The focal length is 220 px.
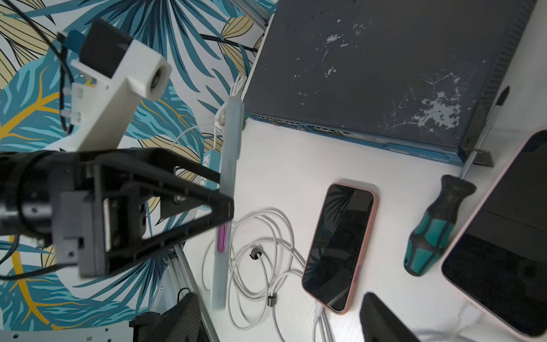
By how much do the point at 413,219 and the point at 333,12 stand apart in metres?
0.327

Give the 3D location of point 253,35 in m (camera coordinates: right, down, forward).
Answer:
(-0.062, -0.398, 0.710)

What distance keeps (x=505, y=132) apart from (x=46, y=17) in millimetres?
770

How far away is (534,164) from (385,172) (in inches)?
4.97

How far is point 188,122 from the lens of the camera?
669mm

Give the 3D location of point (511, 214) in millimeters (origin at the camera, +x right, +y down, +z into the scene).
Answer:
(200, 35, 180)

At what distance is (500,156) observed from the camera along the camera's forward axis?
0.664 ft

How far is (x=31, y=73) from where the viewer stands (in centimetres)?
47.2

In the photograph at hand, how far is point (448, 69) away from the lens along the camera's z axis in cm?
21.7

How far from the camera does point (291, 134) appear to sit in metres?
0.441

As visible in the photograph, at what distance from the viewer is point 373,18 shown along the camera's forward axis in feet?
0.999

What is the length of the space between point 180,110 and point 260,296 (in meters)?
0.514

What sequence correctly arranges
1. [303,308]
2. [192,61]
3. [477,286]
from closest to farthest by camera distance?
[477,286]
[303,308]
[192,61]

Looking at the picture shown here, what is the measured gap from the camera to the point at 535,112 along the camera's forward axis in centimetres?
19.4

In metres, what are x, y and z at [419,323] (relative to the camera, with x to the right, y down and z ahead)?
(0.147, 0.143, 0.214)

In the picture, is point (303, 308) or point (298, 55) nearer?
point (303, 308)

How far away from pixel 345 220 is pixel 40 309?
0.825 m

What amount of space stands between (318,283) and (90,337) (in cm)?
37.7

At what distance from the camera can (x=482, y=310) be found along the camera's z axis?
0.583ft

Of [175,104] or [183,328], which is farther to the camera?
[175,104]

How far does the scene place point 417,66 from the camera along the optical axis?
0.240m

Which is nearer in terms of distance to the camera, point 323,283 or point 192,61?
point 323,283

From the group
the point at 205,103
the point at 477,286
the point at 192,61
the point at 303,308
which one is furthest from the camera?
the point at 205,103
